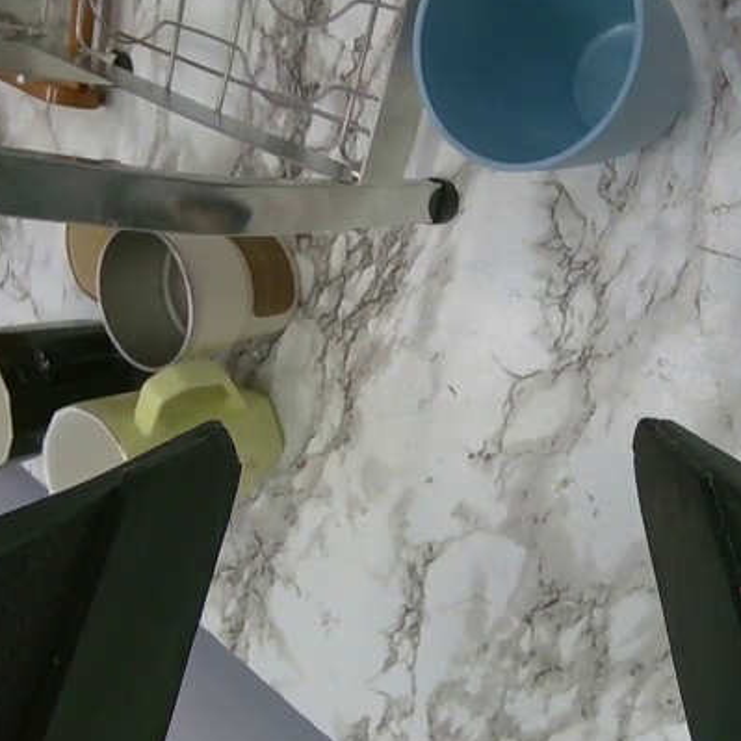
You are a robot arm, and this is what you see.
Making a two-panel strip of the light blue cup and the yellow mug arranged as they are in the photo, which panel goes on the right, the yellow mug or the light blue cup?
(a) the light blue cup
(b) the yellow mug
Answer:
a
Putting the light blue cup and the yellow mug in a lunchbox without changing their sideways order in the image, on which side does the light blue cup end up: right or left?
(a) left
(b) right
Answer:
b
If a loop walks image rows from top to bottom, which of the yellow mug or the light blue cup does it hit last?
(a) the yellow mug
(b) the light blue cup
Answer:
a
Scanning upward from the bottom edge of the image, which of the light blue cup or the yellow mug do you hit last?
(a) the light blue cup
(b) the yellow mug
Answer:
a
